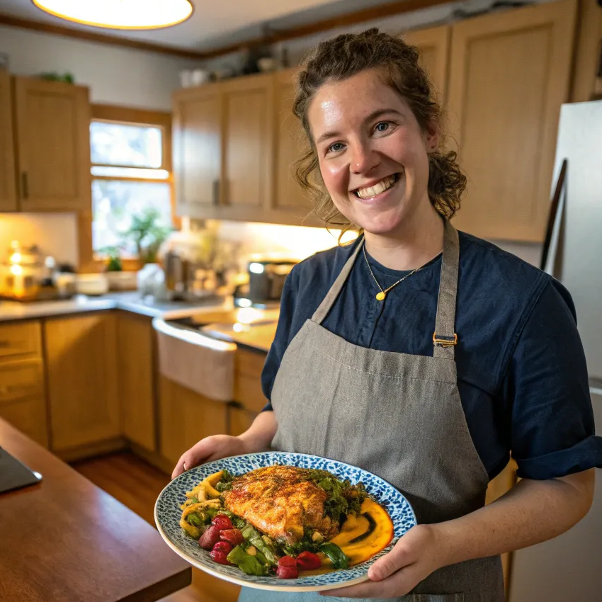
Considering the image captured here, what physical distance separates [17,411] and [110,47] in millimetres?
2378

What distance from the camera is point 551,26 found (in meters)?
2.15

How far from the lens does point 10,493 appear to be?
1.19 m

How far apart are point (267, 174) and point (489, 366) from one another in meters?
2.55

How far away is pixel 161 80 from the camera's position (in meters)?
4.21

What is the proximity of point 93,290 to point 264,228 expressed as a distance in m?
1.16

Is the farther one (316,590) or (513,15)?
(513,15)

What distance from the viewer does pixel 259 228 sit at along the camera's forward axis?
3917 mm

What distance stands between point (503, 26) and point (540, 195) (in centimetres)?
64

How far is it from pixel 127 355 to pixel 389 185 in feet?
9.47

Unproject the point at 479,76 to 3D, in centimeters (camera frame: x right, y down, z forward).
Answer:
(68, -86, 236)

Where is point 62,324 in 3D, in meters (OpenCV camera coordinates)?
(-1.34, 0.13, 3.36)

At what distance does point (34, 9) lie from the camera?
3320 millimetres

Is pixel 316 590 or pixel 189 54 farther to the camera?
pixel 189 54

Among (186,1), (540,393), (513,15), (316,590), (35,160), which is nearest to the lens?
(316,590)

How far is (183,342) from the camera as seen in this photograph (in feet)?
9.68

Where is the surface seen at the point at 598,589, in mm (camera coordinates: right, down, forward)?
(871, 845, 1796)

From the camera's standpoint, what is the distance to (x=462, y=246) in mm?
1012

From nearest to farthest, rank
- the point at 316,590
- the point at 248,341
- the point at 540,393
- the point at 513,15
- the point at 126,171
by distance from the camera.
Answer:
the point at 316,590 → the point at 540,393 → the point at 513,15 → the point at 248,341 → the point at 126,171

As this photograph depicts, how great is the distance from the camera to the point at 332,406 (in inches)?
40.6

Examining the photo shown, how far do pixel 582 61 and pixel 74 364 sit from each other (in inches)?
113

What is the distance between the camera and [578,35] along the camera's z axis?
210cm

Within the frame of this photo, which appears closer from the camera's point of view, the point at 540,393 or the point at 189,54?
the point at 540,393
